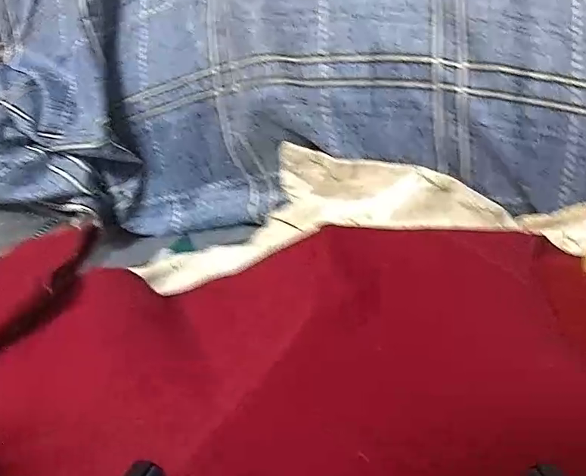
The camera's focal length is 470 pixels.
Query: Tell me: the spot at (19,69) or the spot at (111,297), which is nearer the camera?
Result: the spot at (111,297)
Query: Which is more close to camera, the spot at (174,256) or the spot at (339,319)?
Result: the spot at (339,319)
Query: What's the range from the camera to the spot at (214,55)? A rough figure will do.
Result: around 299 mm
